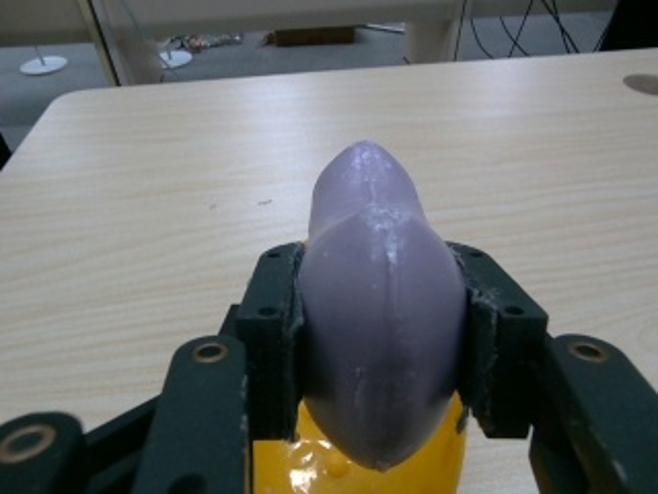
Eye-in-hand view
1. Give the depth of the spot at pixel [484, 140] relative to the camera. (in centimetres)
34.4 cm
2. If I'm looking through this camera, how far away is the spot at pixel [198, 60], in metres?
2.557 m
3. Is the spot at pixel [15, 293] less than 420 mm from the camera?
Yes
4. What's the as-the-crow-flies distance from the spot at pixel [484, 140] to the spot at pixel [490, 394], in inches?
12.0 in
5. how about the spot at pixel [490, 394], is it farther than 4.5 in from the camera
No
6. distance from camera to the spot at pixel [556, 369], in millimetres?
65 mm
